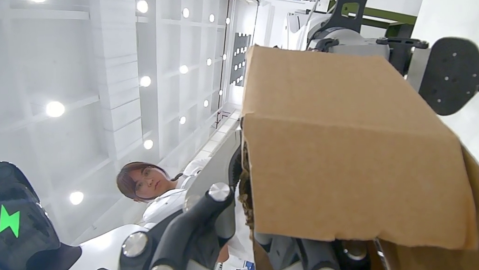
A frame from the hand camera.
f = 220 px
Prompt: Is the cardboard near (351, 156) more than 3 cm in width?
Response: yes

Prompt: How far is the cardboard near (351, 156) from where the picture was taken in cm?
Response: About 6.9 cm from the camera.

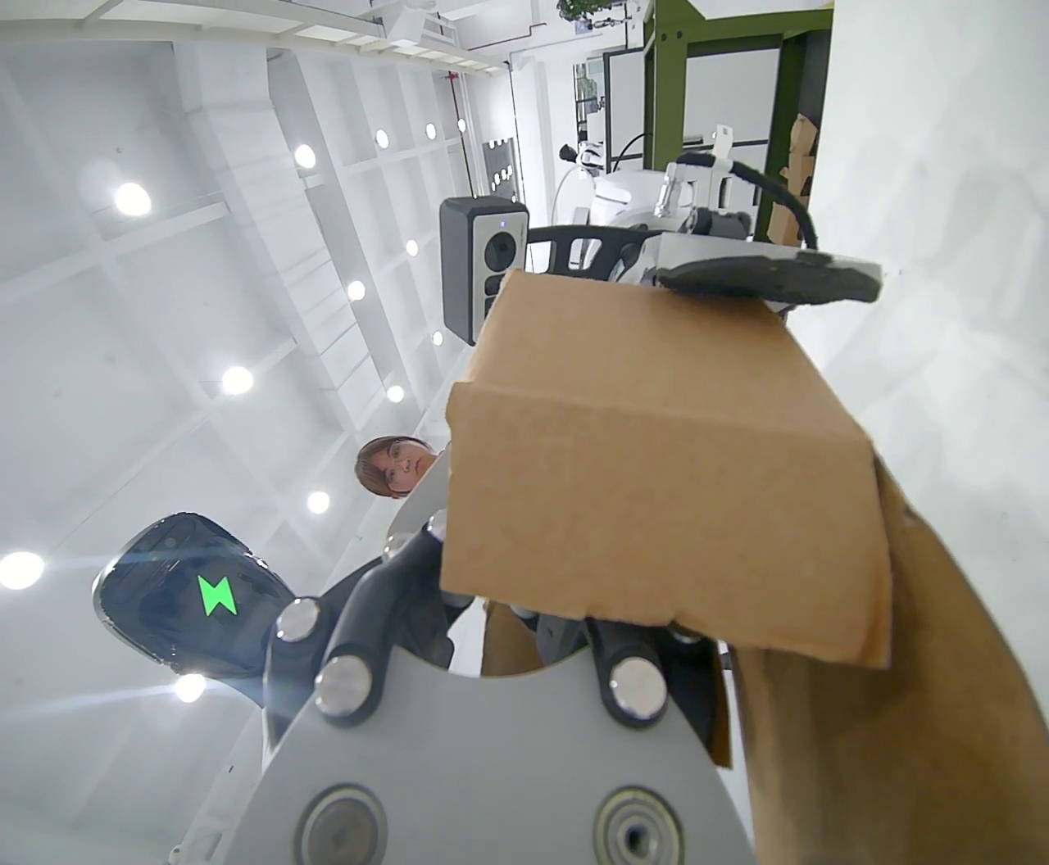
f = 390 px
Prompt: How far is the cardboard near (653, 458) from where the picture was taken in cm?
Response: About 6.8 cm from the camera.

